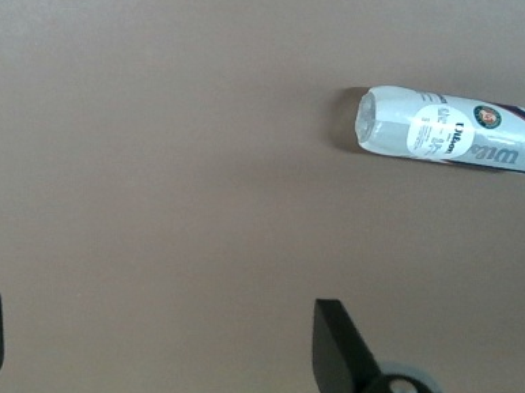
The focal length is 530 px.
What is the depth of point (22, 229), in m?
0.640
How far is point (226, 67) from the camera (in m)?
0.607
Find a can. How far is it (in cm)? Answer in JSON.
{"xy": [415, 124], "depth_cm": 54.6}
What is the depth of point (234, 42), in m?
0.601
